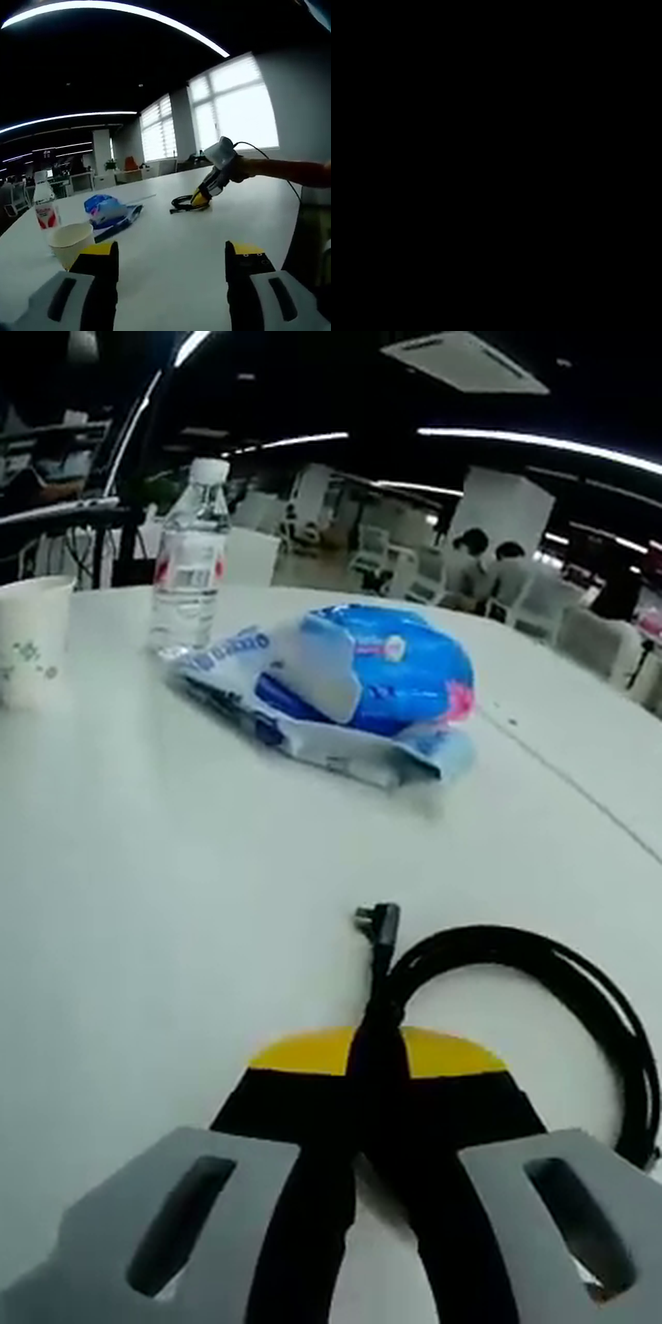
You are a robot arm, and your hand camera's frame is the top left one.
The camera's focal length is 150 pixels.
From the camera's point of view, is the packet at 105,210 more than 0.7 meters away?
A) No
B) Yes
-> A
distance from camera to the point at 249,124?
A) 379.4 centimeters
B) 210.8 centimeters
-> B
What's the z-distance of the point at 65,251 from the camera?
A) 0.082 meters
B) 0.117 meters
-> B
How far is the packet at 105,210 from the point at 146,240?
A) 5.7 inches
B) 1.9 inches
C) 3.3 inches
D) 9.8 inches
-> A
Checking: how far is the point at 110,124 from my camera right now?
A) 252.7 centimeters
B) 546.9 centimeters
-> B
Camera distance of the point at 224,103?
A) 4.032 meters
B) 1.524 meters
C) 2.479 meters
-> C
